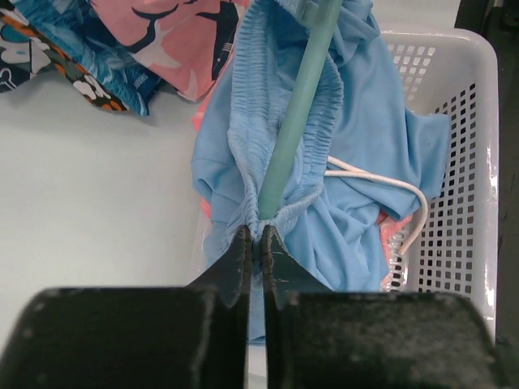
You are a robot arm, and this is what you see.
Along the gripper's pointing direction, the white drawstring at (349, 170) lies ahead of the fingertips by 15.1 centimeters.
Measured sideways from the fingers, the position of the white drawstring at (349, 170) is 9.3 centimeters to the right.
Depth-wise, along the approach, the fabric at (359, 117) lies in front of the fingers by 19.4 centimeters.
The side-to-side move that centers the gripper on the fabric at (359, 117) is 10.5 centimeters to the right.
